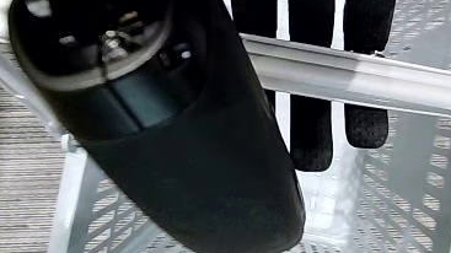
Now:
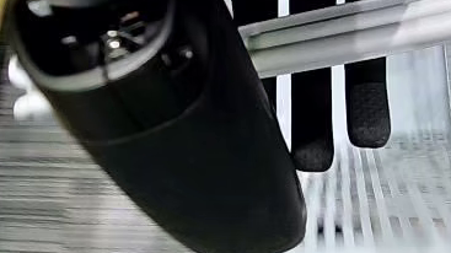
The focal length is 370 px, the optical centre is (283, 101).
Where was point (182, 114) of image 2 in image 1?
on the gripper
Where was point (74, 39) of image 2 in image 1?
on the gripper
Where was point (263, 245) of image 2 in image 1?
on the gripper
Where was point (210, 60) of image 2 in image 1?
on the gripper
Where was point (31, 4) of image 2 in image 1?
on the gripper
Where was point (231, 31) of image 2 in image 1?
on the gripper
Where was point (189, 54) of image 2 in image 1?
on the gripper
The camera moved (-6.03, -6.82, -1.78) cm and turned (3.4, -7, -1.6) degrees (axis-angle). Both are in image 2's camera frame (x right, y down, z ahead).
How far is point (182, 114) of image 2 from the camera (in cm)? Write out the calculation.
In image 1: it moves with the camera, so can't triangulate
Estimated depth ≈ 5.9 cm
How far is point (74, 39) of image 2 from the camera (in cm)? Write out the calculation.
In image 1: it moves with the camera, so can't triangulate
Estimated depth ≈ 5.8 cm
